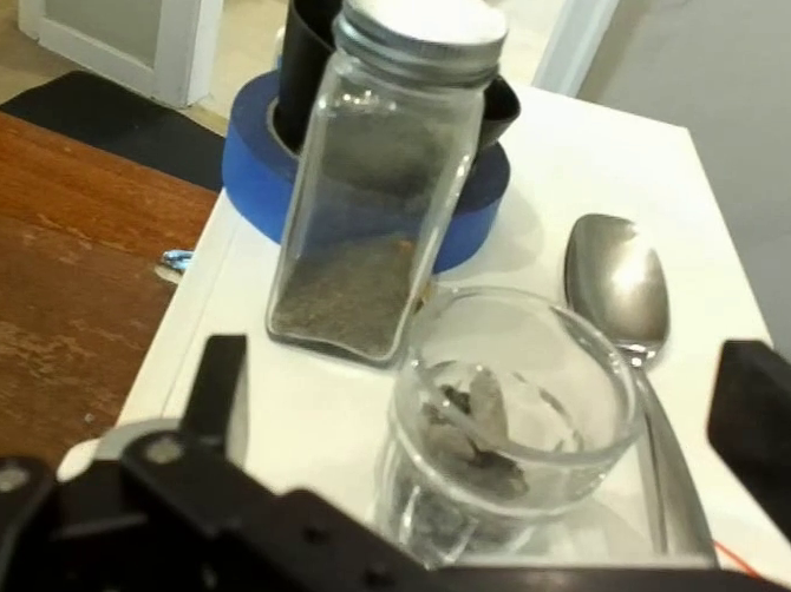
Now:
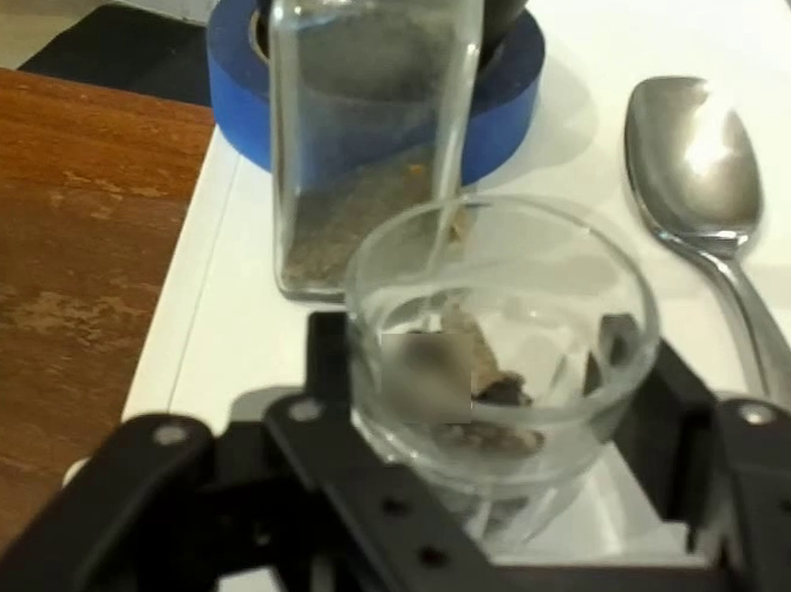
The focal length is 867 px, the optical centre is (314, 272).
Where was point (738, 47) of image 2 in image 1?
[663, 204]
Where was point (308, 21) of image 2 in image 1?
[343, 113]
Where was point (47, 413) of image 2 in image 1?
out of view
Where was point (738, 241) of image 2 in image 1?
[647, 355]
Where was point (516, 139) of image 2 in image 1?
[476, 244]
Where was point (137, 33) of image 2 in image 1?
[105, 103]
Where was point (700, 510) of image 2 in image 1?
on the gripper
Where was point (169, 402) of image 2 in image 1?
[163, 407]
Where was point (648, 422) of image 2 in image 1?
on the gripper
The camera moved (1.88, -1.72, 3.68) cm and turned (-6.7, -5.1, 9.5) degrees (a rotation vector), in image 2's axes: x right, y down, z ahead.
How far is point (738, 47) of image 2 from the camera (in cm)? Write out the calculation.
Same point in image 1: (663, 204)
Lens distortion: small
Without the rotation = (663, 204) rotated by (6.7, 5.1, -9.5) degrees = (738, 29)
Parallax in y = 29 - 47 = -18 px
Pixels from centre = 29 - 272 = -243 px
Depth = (focal length * move down - pixels from centre * move ahead) / parallax = (867 * (-1.72) - (-243) * 3.68) / (-18) = (-1491.24 - (-894.24)) / (-18) = -597 / (-18) = 33.2 cm
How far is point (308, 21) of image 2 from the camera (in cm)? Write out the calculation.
Same point in image 1: (343, 113)
Lens distortion: small
Without the rotation = (343, 113) rotated by (6.7, 5.1, -9.5) degrees = (386, -5)
Parallax in x = 386 - 308 = 78 px
Pixels from centre = 386 - 314 = 72 px
Depth = (focal length * move right - pixels from centre * move ahead) / parallax = (867 * 1.88 - 72 * 3.68) / 78 = (1629.96 - 264.96) / 78 = 1365 / 78 = 17.5 cm
